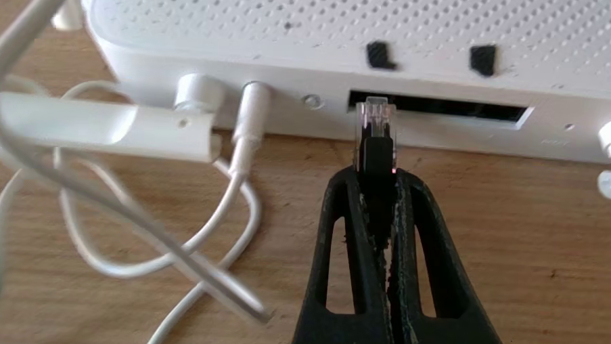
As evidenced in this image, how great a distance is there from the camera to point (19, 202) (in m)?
0.141

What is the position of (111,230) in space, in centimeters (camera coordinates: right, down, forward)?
(-5.9, 1.8, 13.6)

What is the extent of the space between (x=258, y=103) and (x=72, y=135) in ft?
0.168

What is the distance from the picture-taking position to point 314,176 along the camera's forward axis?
146mm

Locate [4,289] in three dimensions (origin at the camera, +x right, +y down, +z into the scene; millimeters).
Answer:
(-85, 33, 127)

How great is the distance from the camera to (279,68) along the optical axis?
126mm

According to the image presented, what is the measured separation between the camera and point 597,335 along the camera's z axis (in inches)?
4.73

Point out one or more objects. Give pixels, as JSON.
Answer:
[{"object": "ethernet cable", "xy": [377, 154]}]

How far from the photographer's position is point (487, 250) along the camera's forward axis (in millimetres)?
134

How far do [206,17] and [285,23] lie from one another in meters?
0.023

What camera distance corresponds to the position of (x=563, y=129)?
0.444 ft

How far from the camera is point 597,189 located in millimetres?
145

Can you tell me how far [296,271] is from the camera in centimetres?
13.1

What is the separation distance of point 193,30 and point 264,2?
0.074 feet

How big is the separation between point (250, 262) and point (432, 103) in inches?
2.92
